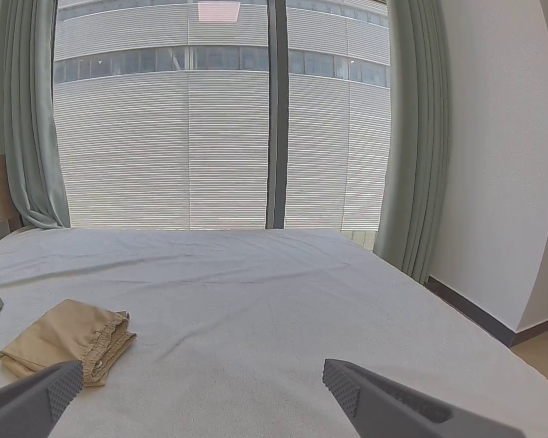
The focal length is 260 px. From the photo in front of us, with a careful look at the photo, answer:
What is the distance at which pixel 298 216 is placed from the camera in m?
1.641

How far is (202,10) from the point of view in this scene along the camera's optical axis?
51.74 inches

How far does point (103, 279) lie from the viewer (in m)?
0.705

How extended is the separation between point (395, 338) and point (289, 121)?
1285mm

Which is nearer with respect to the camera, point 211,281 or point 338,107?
point 211,281

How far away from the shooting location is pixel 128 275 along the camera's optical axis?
75.7 cm

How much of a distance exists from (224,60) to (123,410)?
5.567 feet

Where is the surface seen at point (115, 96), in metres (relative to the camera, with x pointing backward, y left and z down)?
(-1.264, 0.899, -0.755)

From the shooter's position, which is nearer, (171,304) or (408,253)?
(171,304)

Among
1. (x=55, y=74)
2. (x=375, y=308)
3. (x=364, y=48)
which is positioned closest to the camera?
(x=375, y=308)

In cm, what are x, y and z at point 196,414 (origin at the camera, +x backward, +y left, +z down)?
(-33.1, 10.5, 30.9)

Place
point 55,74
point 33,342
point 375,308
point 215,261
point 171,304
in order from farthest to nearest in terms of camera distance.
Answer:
point 55,74, point 215,261, point 375,308, point 171,304, point 33,342

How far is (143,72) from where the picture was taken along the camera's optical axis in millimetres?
1289

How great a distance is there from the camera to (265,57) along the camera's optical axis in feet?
4.872

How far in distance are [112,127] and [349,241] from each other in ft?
4.906

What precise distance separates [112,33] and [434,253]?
250.7cm

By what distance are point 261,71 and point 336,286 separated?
1.318 m

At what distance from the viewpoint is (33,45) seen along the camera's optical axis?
88.3 centimetres

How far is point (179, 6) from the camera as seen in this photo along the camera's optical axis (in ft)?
4.157

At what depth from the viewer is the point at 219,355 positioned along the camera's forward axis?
477mm

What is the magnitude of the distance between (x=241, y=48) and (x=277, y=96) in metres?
0.406

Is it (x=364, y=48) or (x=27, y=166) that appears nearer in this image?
(x=27, y=166)

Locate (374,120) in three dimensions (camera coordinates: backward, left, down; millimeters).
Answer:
(-1662, -678, -636)
